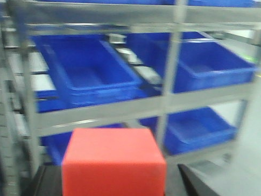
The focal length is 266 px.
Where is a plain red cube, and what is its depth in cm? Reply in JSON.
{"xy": [114, 185], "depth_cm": 8.7}
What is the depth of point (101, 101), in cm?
107.9
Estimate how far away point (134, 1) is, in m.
0.964
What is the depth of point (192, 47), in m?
1.624
